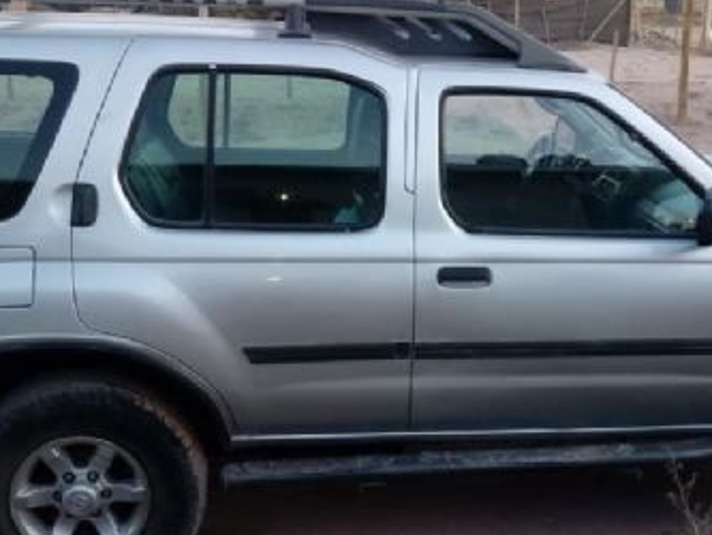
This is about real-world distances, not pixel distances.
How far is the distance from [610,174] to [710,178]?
13.3 inches

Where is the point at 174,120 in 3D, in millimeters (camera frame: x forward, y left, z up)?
(3373, 558, 452)

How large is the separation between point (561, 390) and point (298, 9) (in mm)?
1525

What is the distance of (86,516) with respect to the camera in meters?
3.41

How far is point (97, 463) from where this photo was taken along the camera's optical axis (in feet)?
11.0

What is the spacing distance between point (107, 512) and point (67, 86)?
4.31 ft

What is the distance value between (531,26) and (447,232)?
28.1 meters

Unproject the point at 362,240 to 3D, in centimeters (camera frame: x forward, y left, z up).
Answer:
(334, -2, 8)

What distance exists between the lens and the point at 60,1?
11.5 ft

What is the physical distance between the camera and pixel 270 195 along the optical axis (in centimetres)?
343

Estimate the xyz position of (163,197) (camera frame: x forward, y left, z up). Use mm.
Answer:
(3349, 587, 213)

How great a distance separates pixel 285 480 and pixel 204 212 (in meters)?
0.88

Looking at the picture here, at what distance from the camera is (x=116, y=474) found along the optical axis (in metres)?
3.43

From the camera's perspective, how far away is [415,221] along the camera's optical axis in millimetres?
3364

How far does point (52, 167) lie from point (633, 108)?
1864mm

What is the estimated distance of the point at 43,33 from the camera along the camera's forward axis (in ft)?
11.0

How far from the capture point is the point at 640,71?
22.3 metres

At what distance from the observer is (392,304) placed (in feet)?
11.0
